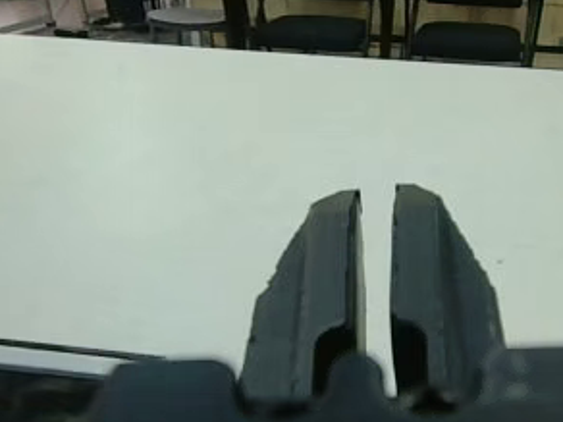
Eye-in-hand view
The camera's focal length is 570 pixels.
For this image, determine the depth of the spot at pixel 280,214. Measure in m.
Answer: I'd estimate 0.341 metres.
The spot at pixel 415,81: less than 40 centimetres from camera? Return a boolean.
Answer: false
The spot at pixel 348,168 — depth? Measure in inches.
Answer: Somewhere near 15.5 inches.
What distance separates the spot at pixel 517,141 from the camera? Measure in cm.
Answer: The spot at pixel 517,141 sits about 42.4 centimetres away.
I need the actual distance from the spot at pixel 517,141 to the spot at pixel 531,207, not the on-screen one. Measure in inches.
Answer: 4.2 inches or so.
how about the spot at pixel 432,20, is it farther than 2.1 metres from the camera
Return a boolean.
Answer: true
